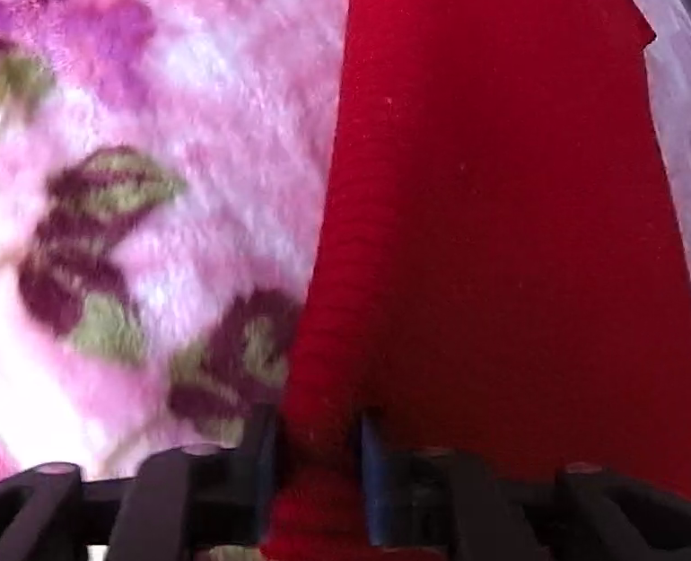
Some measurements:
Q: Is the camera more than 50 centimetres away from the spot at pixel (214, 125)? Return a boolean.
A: False
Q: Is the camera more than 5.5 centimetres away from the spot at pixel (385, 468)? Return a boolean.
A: True
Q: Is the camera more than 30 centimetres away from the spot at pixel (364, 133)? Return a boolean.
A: False
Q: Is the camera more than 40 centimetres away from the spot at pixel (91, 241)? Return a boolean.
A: False
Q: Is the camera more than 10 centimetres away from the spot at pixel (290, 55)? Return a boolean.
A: True
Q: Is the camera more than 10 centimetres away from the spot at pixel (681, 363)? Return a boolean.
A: True
